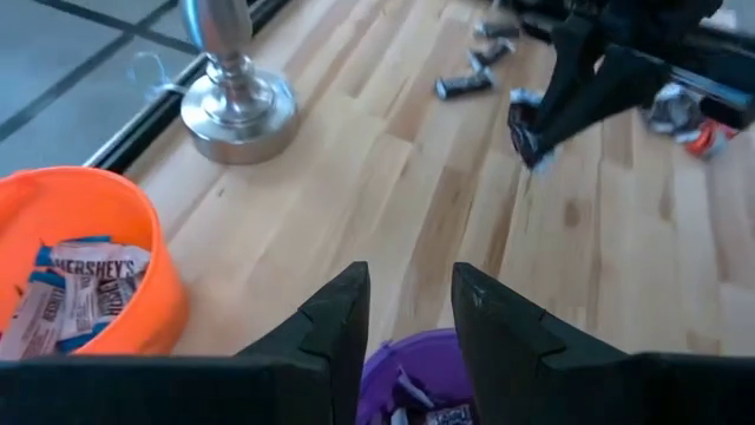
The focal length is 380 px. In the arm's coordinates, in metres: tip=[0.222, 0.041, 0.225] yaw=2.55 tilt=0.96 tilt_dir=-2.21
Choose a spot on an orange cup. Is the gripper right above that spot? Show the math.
Orange cup: pixel (64, 202)
Going straight down, the gripper lands at: (381, 387)
Offset right in the picture ≈ -0.241 m
Offset up in the picture ≈ 0.124 m
Picture right, in the arm's axes = (cos(yaw), sin(yaw)) = (cos(2.55), sin(2.55)) = (-0.830, 0.558)
Picture up, in the arm's axes = (-sin(yaw), cos(yaw)) = (-0.558, -0.830)
Move = offset right × picture right + offset up × picture up = -0.241 × (-0.830, 0.558) + 0.124 × (-0.558, -0.830) = (0.131, -0.237) m
New position = tip + move = (0.222, 0.041) + (0.131, -0.237) = (0.353, -0.196) m
Length of the move = √(0.131² + (-0.237)²) = 0.271 m
Lined up (within 0.02 m)? 0.271 ≥ 0.02, so no
